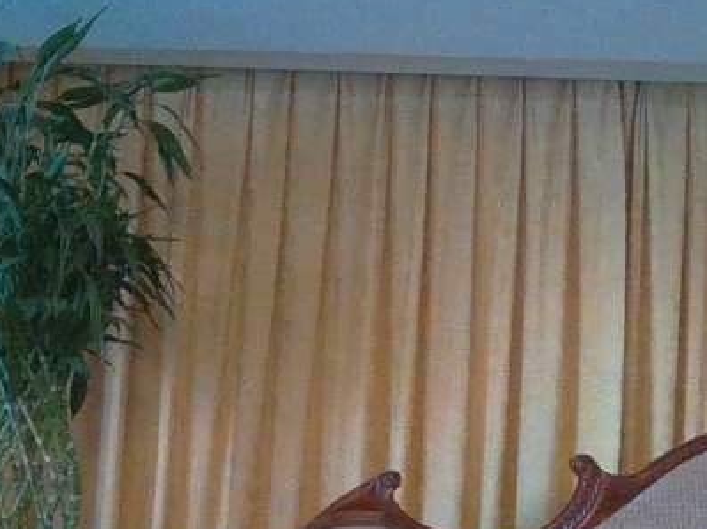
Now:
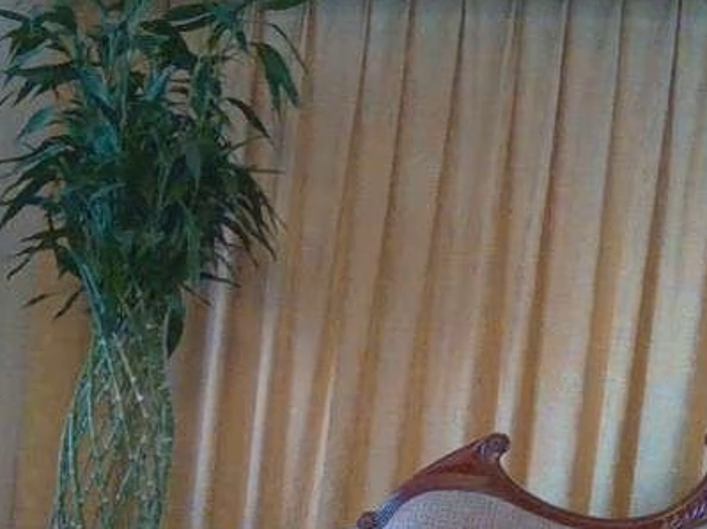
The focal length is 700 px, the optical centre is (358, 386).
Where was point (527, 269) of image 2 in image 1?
[409, 320]
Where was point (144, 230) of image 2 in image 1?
[46, 298]
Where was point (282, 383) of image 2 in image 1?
[185, 437]
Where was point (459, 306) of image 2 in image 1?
[350, 357]
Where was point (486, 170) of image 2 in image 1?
[367, 232]
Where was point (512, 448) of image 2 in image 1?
[405, 483]
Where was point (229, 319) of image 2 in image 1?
[130, 378]
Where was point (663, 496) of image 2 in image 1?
[542, 517]
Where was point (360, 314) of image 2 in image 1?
[258, 367]
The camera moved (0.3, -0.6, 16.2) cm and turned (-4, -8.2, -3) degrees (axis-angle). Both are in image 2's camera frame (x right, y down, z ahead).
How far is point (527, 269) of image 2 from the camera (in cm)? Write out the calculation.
Same point in image 1: (409, 320)
Lens distortion: small
Corrected for the turn = (409, 320) rotated by (4, 8.2, 3) degrees = (517, 274)
Parallax in x = 517 − 527 = -10 px
Pixels from centre = 517 − 358 = 159 px
Depth = (focal length × move right − pixels from centre × move ahead) / parallax = (700 × 0.3 − 159 × 16.2) / (-10) = (210 − 2575.8) / (-10) = -2365.8 / (-10) = 236.6 cm
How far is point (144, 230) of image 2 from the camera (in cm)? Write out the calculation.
Same point in image 1: (46, 298)
Lens distortion: small
Corrected for the turn = (46, 298) rotated by (4, 8.2, 3) degrees = (163, 240)
Parallax in x = 163 − 144 = 19 px
Pixels from centre = 163 − 358 = -195 px
Depth = (focal length × move right − pixels from centre × move ahead) / parallax = (700 × 0.3 − (-195) × 16.2) / 19 = (210 − (-3159)) / 19 = 3369 / 19 = 177.3 cm
